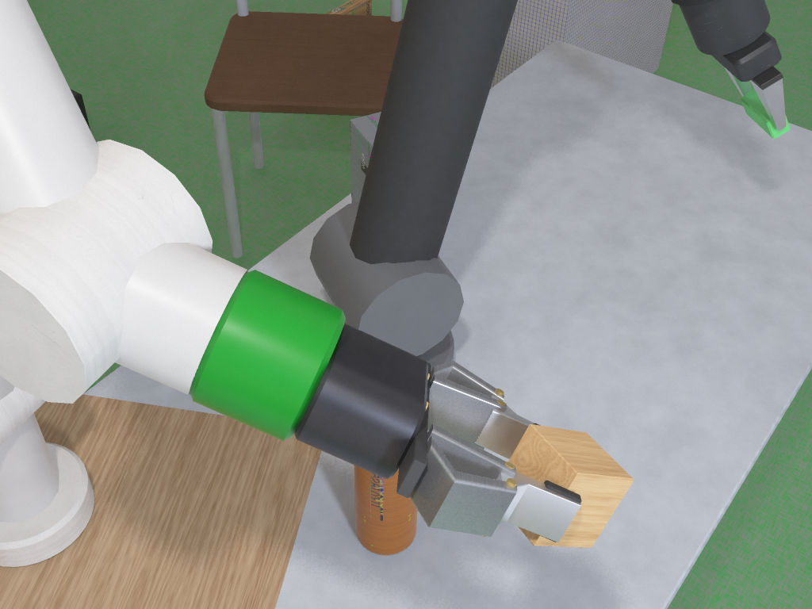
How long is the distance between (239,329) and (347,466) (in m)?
0.49

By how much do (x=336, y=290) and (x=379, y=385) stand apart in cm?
45.2

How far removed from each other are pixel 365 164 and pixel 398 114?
0.760ft

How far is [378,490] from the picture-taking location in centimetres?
74.4

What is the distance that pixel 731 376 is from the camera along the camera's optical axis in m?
0.97

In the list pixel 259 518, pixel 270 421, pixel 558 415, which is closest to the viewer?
pixel 270 421

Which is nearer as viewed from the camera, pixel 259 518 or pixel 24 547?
pixel 24 547

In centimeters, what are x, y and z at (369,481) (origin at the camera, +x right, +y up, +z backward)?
(-2.8, -13.9, -74.1)

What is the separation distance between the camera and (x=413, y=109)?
29.29 inches

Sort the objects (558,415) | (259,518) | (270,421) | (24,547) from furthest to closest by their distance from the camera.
(558,415), (259,518), (24,547), (270,421)

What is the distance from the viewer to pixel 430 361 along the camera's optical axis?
931 mm

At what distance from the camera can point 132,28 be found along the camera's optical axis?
322.0 centimetres

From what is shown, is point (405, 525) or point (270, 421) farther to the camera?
point (405, 525)

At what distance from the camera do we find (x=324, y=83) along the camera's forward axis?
2.12 meters

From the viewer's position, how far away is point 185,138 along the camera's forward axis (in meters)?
2.76

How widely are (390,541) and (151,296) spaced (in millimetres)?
446

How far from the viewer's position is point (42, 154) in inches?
15.99

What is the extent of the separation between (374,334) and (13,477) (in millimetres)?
320

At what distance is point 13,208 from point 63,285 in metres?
0.05

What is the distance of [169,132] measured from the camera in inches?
109.42

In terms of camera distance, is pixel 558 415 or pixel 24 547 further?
pixel 558 415

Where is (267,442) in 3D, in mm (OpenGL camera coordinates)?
(-131, -131, -898)

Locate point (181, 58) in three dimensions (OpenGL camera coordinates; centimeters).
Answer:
(-73.3, 80.3, -308.6)
